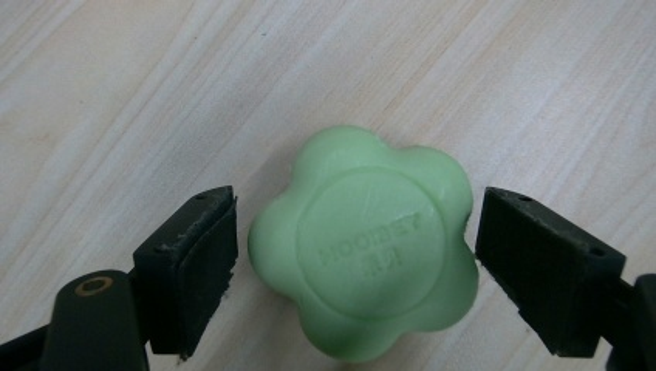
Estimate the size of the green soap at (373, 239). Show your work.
Physical span ≈ 6.2 cm
Edge pixels: (302, 148), (443, 328)
Span in pixels = √((443 − 302)² + (328 − 148)²) = 229 px
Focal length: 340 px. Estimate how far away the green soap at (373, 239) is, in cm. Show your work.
Distance from the camera = focal length × physical span / span in pixels = 340 × 6.2 / 229 = 9.2 cm
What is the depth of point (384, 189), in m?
0.088
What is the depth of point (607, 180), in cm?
12.4
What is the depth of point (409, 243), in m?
0.086
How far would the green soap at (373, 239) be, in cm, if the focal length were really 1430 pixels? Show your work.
Distance from the camera = focal length × physical span / span in pixels = 1430 × 6.2 / 229 = 38.7 cm
